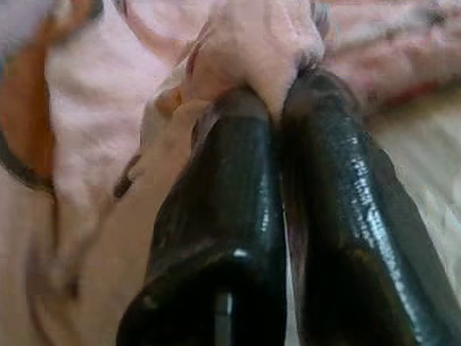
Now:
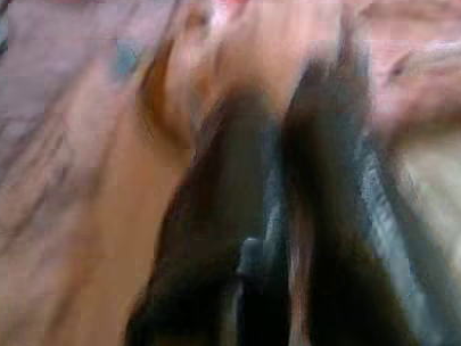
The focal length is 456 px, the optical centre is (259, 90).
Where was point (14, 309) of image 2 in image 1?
out of view
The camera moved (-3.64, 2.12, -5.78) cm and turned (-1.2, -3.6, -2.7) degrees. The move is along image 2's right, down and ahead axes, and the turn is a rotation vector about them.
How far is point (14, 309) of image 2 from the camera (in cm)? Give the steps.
Match in image 1: out of view, so can't triangulate
Estimated depth ~ 34.8 cm
